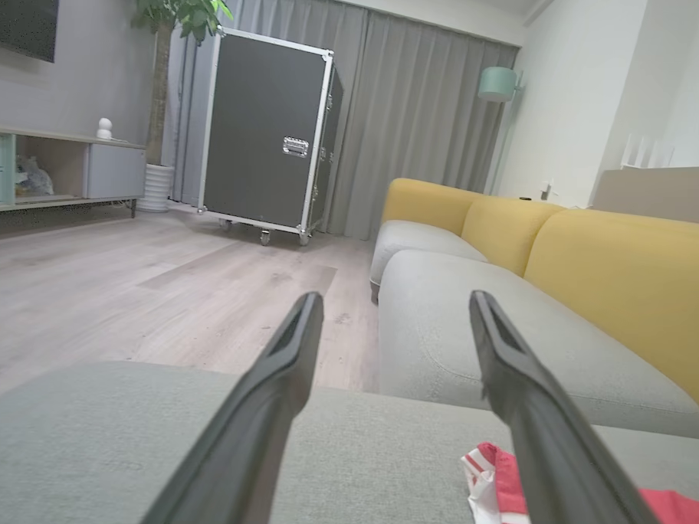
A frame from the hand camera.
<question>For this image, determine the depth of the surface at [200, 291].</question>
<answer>Approximately 5.3 ft</answer>
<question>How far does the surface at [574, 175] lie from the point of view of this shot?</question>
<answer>Approximately 6.2 ft</answer>
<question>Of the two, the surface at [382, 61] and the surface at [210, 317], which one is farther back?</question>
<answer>The surface at [382, 61]</answer>
